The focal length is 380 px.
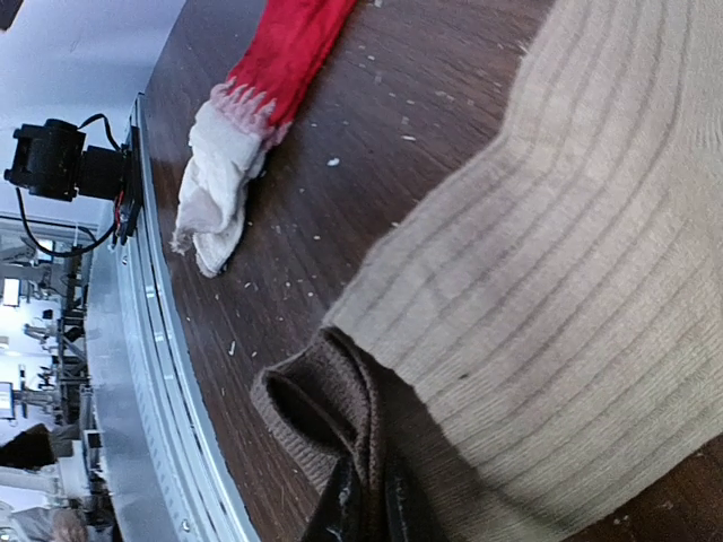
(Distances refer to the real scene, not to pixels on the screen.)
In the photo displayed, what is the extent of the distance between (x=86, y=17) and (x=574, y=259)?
661mm

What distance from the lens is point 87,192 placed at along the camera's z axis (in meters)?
0.362

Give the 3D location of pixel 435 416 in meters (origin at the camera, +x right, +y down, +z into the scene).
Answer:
(0.017, 0.037, 0.090)

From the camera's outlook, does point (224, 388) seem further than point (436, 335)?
Yes

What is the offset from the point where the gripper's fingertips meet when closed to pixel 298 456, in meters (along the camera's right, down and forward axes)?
(-0.024, 0.008, 0.023)

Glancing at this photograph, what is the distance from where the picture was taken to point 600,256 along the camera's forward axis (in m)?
0.068

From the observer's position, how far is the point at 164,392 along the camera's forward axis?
249mm

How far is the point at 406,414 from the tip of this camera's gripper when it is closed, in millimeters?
19

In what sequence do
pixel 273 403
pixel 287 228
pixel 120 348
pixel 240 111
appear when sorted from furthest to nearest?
pixel 120 348 → pixel 240 111 → pixel 287 228 → pixel 273 403

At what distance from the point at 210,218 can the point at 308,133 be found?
0.065 m

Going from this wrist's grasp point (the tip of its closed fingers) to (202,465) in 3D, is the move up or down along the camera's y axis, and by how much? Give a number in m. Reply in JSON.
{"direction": "down", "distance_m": 0.064}

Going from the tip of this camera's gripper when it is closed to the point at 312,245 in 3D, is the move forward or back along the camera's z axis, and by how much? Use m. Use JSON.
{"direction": "forward", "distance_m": 0.046}

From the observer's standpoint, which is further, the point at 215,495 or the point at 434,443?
the point at 215,495

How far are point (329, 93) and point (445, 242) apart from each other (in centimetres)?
8.8

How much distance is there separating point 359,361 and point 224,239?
0.349 ft

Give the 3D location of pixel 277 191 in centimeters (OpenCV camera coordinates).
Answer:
(-3.8, -3.3, 15.9)

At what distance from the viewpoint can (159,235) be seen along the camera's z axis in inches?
11.19

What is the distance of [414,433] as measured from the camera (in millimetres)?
93

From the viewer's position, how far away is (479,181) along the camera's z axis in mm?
90

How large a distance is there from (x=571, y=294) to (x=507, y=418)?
3.1 centimetres

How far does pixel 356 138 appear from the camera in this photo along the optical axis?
128 mm

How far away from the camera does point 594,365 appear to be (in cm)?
6.7

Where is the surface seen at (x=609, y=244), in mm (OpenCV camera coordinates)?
(49, -5, 67)

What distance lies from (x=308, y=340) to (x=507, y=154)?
0.090 meters

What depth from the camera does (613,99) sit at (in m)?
0.063

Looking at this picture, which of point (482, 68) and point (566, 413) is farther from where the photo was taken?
point (482, 68)

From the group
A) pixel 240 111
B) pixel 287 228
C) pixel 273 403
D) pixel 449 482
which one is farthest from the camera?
pixel 240 111
